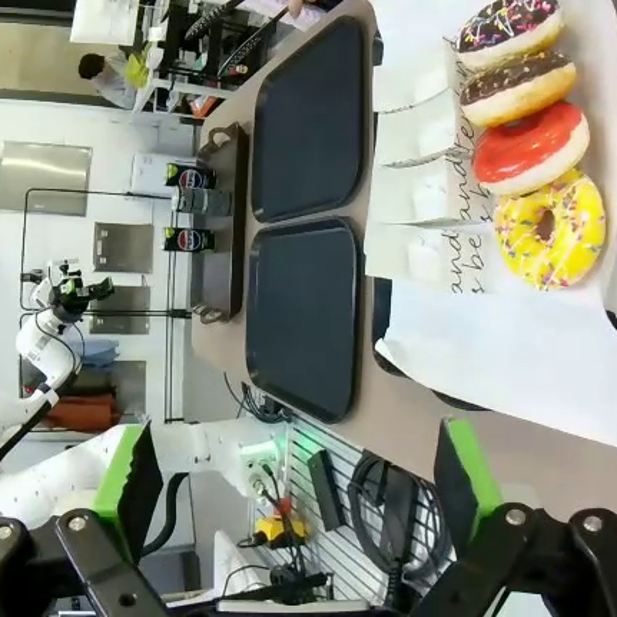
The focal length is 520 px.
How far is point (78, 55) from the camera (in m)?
3.84
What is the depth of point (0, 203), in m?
3.66
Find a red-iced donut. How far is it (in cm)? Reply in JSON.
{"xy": [524, 155], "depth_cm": 31.8}
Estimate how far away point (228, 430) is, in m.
1.13
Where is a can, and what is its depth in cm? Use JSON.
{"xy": [192, 241], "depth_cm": 109.1}
